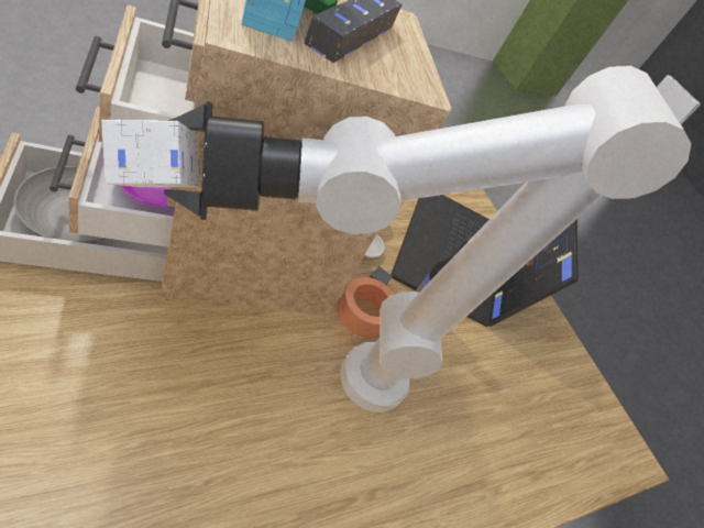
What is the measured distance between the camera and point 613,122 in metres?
0.514

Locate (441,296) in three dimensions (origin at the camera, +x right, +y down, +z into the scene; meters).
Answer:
(0.125, 0.045, 0.745)

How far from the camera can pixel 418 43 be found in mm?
781

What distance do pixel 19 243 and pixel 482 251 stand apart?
685mm

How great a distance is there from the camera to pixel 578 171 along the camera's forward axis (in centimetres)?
56.5

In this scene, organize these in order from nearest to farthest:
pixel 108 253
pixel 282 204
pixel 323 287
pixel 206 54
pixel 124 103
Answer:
pixel 206 54
pixel 124 103
pixel 282 204
pixel 108 253
pixel 323 287

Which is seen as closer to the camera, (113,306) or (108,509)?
(108,509)

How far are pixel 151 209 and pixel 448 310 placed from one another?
0.512 metres

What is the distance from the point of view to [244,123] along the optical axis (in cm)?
59.4

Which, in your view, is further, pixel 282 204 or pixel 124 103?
pixel 282 204

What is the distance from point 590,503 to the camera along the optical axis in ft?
3.200

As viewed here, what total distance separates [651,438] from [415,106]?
199.7 centimetres

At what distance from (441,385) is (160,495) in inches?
20.79

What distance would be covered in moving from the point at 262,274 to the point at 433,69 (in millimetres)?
423

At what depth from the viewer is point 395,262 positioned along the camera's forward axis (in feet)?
3.862

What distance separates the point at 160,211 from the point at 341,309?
14.58 inches

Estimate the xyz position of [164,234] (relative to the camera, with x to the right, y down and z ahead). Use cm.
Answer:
(-29.2, -4.5, 83.4)

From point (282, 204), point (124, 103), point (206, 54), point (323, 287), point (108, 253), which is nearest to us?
point (206, 54)

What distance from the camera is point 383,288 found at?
1.055 m

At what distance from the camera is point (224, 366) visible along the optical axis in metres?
0.881

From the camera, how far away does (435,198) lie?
1371mm

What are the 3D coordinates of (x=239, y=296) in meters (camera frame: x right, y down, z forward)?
(-0.199, 0.057, 0.944)
